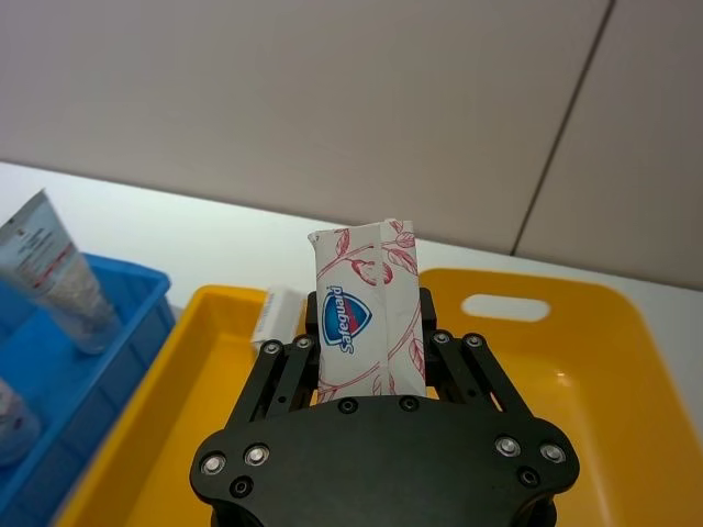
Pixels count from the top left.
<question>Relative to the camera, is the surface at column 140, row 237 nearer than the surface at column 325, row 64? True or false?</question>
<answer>false</answer>
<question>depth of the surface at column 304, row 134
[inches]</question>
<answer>Approximately 21.0 inches.</answer>
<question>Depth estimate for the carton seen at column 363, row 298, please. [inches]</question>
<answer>It's roughly 5.9 inches from the lens.</answer>
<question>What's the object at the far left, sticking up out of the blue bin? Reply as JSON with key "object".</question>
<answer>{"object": "squeeze tube"}</answer>
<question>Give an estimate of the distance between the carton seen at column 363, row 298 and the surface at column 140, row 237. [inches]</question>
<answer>Around 20.5 inches.</answer>
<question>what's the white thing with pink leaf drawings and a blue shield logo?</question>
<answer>Safeguard package</answer>
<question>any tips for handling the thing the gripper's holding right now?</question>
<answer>grip gently, don't crush the wrapper</answer>
